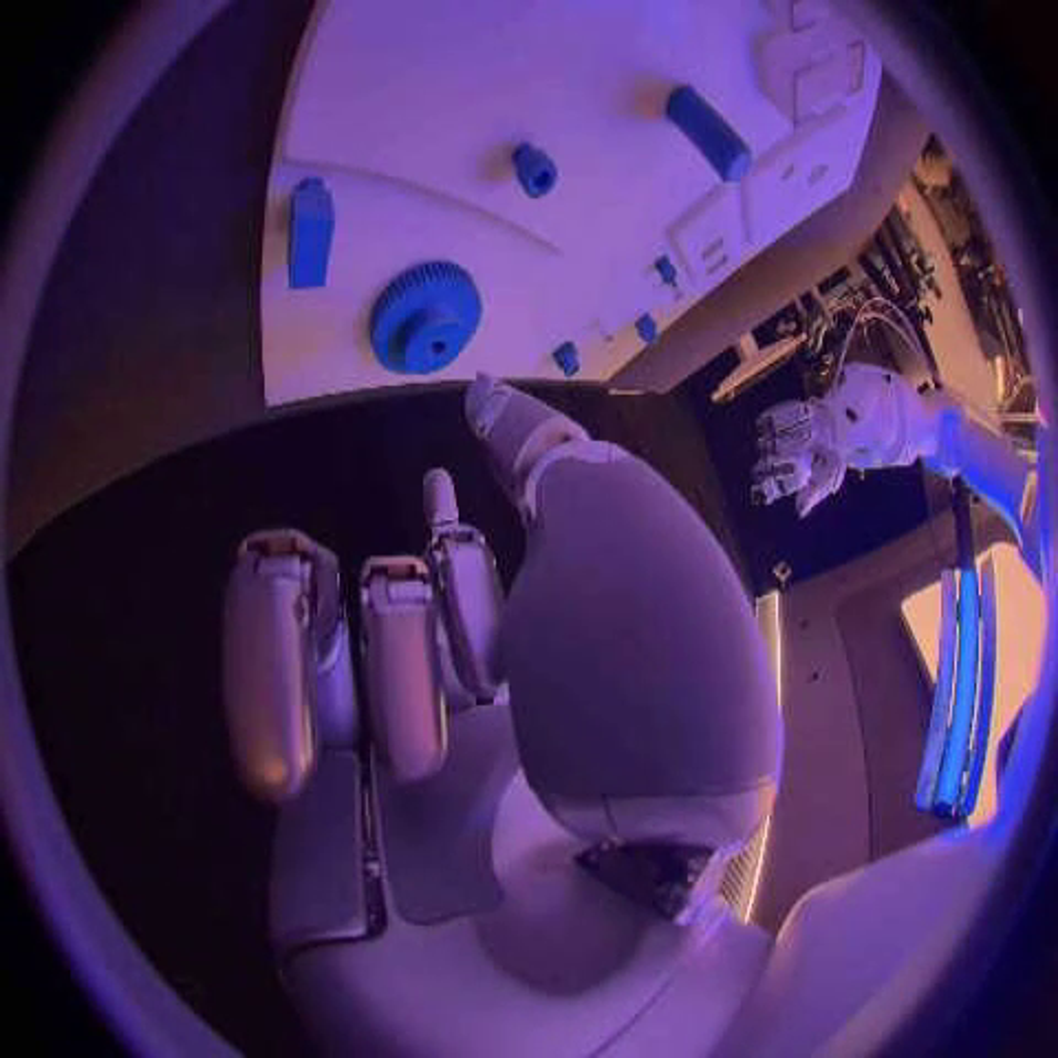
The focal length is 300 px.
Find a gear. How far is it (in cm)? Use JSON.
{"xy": [426, 316], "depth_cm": 12.0}
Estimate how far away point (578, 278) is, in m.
0.169
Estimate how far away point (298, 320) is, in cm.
9.5
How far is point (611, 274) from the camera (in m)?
0.177
